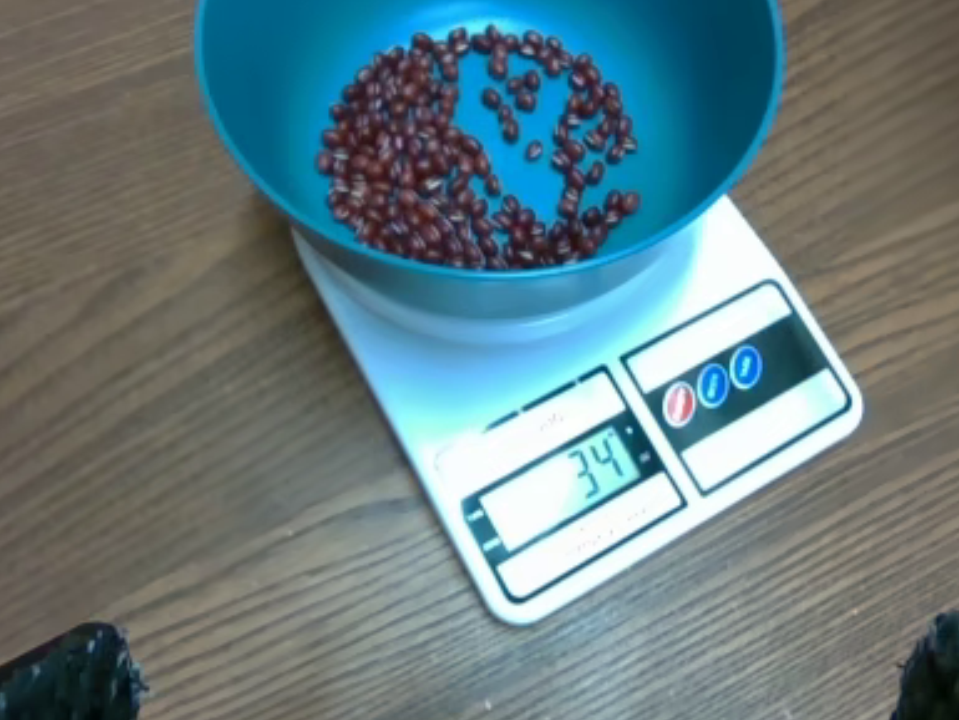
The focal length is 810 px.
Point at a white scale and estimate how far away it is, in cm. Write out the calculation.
Position in the image: (596, 419)
Endpoints: (398, 440), (761, 241)
Size in the image = √((761 − 398)² + (440 − 241)²) = 414 px
Physical size ≈ 15.1 cm
Distance from the camera = focal length × physical size ÷ size in the image = 810 × 15.1 ÷ 414 = 29.5 cm
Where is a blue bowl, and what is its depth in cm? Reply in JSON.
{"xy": [653, 1], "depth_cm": 28.0}
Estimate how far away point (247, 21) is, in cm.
24.3
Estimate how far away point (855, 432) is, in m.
0.300
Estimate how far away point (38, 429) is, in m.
0.283
